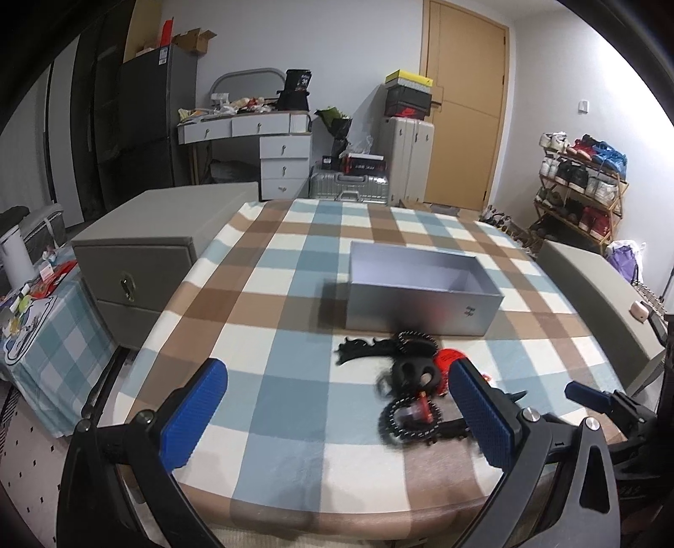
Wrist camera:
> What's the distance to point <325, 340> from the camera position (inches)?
I'd estimate 10.9 inches.
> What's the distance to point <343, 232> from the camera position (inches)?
I'd estimate 20.0 inches.
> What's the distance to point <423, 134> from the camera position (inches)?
I'd estimate 57.0 inches.
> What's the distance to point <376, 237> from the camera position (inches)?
I'd estimate 19.8 inches.
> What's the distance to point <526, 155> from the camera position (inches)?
I'd estimate 63.9 inches.
